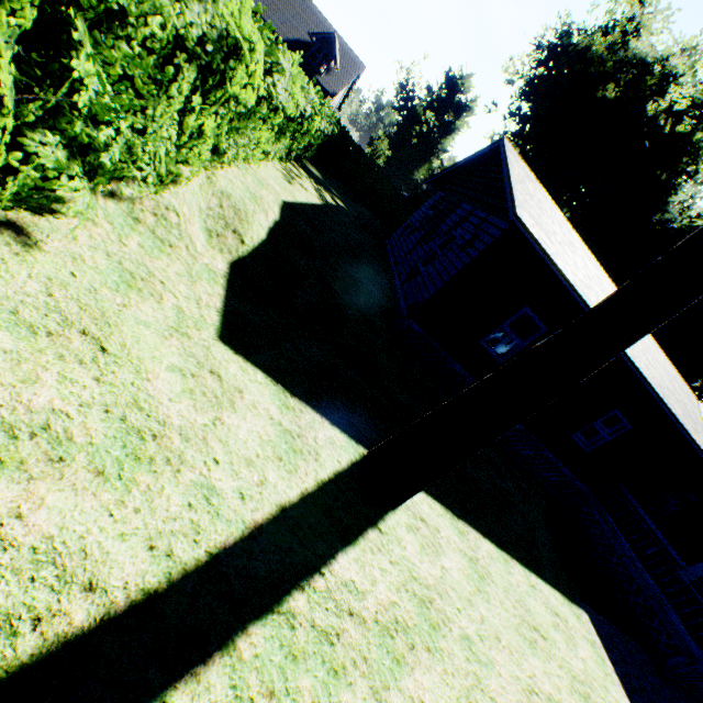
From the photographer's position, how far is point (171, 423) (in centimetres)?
357

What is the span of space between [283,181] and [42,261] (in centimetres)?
819

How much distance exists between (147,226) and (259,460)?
162 inches

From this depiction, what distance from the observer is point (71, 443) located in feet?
9.22

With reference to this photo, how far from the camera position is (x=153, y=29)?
3.06m

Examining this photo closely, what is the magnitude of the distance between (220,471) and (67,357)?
1772 mm

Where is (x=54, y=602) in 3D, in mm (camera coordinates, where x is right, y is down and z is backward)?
(-1836, 1551, -2172)

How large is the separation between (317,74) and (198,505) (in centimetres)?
3991

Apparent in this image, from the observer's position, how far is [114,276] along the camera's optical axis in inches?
171

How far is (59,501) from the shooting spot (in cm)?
251

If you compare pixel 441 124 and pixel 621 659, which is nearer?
pixel 621 659

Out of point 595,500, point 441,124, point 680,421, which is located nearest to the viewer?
point 680,421

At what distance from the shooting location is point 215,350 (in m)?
4.78

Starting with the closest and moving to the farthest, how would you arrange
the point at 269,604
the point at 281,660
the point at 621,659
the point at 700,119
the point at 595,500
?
the point at 281,660 < the point at 269,604 < the point at 621,659 < the point at 595,500 < the point at 700,119

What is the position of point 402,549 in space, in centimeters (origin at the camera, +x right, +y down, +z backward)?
(71, 275, -488)

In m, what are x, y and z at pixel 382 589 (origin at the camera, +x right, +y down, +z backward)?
(0.37, 2.81, -4.15)

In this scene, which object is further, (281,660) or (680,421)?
(680,421)

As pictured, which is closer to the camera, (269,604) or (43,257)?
(269,604)

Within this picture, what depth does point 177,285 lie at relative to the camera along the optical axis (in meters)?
5.11

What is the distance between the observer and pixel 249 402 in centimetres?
460

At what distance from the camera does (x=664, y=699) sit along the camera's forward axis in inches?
317

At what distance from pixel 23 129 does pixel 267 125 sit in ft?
24.9

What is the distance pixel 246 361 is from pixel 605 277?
1493 cm
